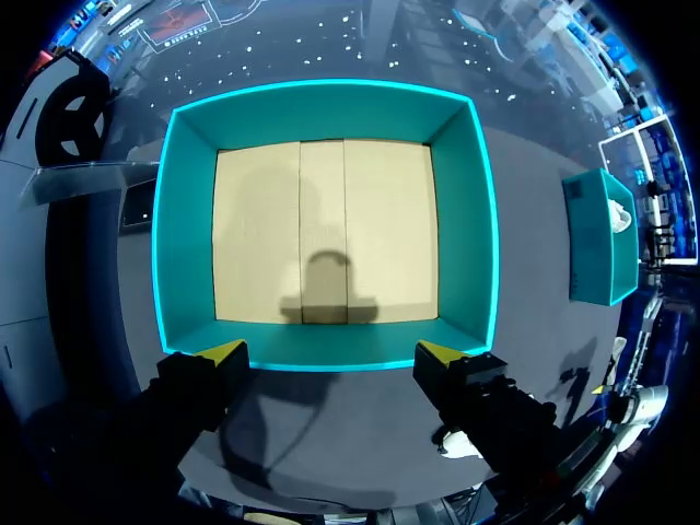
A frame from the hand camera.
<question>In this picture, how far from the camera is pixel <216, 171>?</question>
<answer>~32.2 centimeters</answer>
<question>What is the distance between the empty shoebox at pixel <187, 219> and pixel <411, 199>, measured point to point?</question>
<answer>~32.3 centimeters</answer>
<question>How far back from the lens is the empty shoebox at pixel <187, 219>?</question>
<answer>~25.5 centimeters</answer>
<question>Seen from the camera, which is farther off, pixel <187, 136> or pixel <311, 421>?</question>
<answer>pixel <311, 421></answer>
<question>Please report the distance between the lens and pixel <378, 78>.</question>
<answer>~33.2 centimeters</answer>
